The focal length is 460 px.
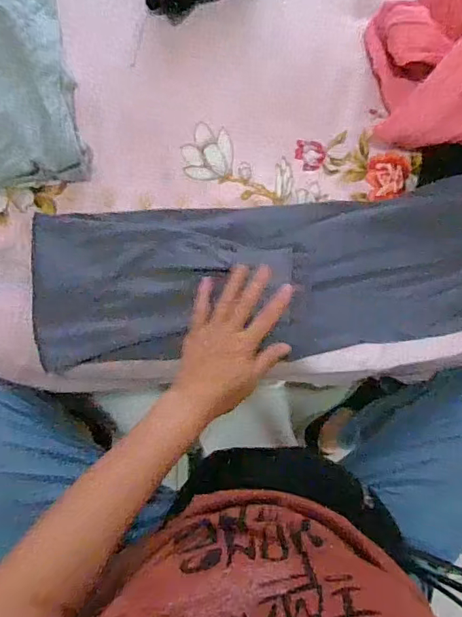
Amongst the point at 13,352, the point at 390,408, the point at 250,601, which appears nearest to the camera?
the point at 250,601

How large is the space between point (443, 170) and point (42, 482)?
0.634m

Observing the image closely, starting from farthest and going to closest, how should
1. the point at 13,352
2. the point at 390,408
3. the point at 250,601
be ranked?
the point at 390,408 → the point at 13,352 → the point at 250,601

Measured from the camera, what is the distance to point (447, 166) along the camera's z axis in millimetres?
603

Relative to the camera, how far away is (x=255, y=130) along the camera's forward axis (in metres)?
0.619

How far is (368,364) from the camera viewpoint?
2.123ft

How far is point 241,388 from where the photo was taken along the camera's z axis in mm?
514

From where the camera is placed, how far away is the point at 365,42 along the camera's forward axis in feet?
2.049

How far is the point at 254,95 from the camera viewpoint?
0.624m

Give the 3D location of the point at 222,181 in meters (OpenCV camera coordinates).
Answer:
(-0.008, -0.166, 0.612)

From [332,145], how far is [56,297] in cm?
40.3

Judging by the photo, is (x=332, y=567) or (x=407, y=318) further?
(x=407, y=318)

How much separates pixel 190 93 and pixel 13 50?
21.6 centimetres

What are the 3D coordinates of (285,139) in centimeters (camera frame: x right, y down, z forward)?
(7.6, -22.4, 61.7)

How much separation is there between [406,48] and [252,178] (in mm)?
261

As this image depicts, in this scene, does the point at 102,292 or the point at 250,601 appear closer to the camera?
the point at 250,601

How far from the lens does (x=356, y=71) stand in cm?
62.5

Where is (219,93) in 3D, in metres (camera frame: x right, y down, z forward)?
(-0.012, -0.284, 0.626)

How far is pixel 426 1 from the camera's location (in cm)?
58.2

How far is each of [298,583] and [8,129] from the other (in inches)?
23.29

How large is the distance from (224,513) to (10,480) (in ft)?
0.872

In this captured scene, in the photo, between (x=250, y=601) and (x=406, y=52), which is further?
(x=406, y=52)

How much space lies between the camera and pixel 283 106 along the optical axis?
0.622 m
